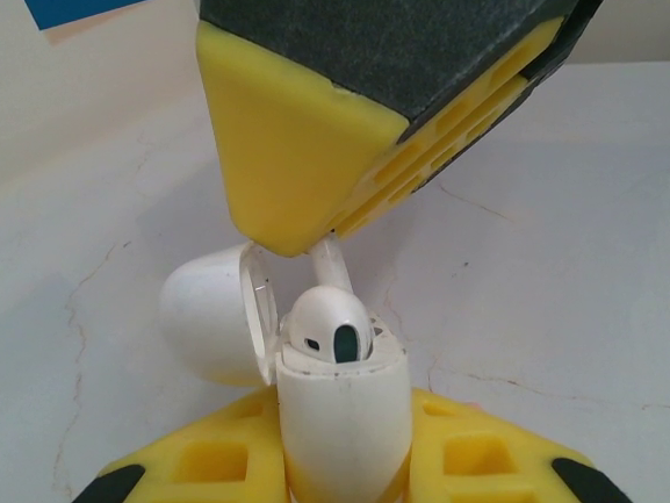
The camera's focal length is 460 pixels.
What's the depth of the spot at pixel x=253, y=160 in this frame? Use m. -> 0.075 m
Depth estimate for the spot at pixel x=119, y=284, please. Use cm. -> 30.3 cm
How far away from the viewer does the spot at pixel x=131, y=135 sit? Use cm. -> 55.7 cm
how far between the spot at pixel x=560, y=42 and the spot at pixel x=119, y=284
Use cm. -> 29.0 cm
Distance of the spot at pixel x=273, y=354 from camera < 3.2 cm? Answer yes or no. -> no
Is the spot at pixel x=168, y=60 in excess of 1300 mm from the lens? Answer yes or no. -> no
